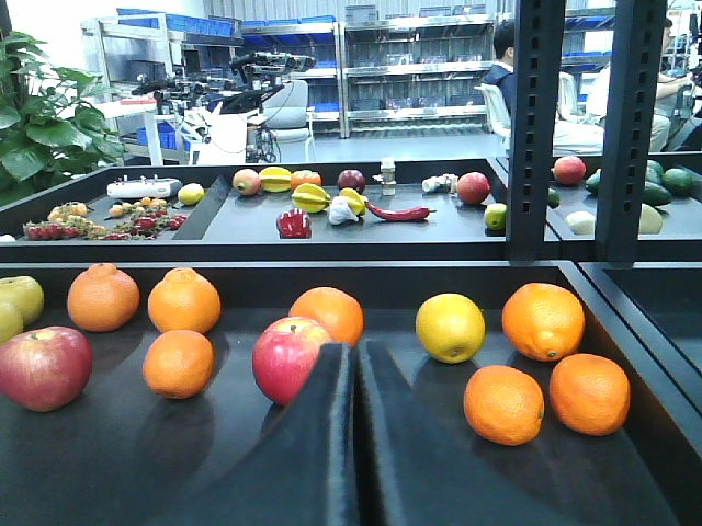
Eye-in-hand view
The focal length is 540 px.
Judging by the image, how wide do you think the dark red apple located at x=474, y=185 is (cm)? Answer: About 7.6 cm.
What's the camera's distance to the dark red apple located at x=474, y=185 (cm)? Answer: About 128.8 cm.
